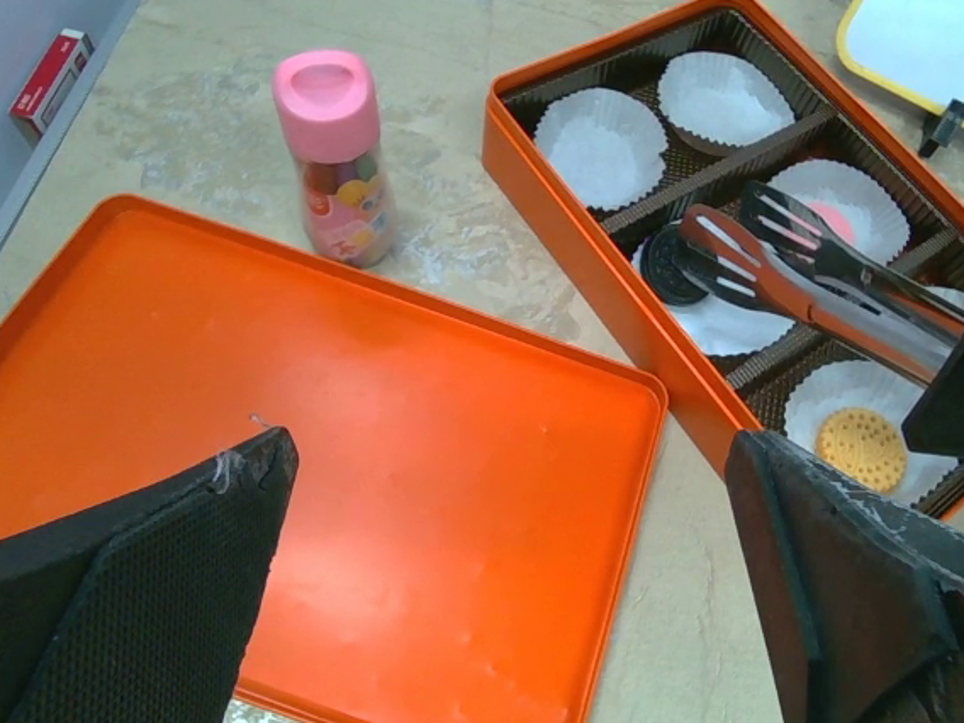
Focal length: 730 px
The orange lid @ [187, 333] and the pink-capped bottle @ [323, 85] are 15 cm apart.
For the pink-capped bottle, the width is 4 cm.
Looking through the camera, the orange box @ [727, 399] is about 34 cm away.
